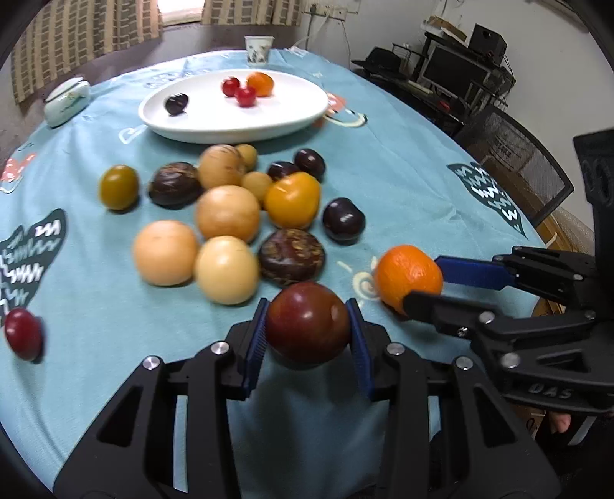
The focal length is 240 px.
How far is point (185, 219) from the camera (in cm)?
16.4
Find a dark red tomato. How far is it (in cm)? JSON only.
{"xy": [307, 321], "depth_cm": 9.1}
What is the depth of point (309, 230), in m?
0.18
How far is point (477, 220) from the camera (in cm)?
21.7
